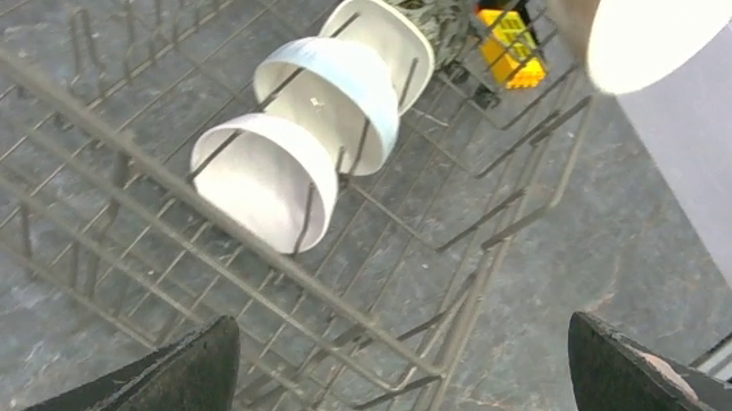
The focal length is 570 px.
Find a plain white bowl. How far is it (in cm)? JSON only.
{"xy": [381, 27], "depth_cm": 48.9}
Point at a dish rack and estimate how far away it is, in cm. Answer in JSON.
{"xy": [54, 52], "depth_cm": 46.3}
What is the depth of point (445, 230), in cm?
58.9
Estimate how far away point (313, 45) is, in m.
0.408
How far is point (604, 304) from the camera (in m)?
0.658
